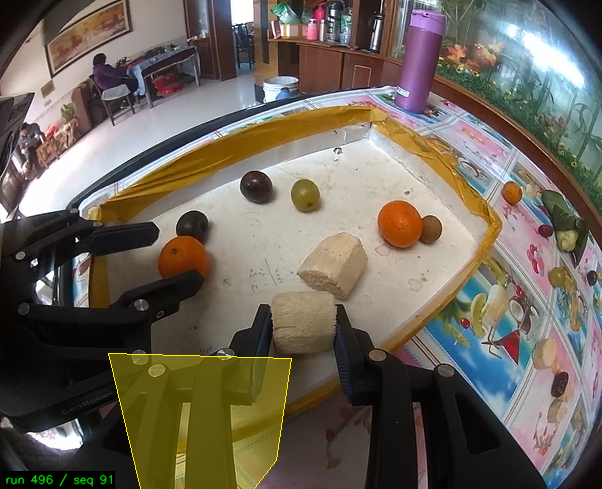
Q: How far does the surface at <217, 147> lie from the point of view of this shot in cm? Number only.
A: 17.2
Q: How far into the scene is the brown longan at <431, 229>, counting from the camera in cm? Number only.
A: 15.6
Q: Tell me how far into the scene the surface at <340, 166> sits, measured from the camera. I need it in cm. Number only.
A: 21.7
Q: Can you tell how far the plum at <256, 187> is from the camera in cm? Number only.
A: 17.6
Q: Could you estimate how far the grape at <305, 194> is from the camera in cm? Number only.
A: 17.3
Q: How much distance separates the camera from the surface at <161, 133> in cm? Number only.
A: 183.0
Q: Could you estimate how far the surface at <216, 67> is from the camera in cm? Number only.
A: 256.6
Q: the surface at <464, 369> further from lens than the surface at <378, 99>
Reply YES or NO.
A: NO
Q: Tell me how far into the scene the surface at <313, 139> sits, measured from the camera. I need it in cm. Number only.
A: 21.4
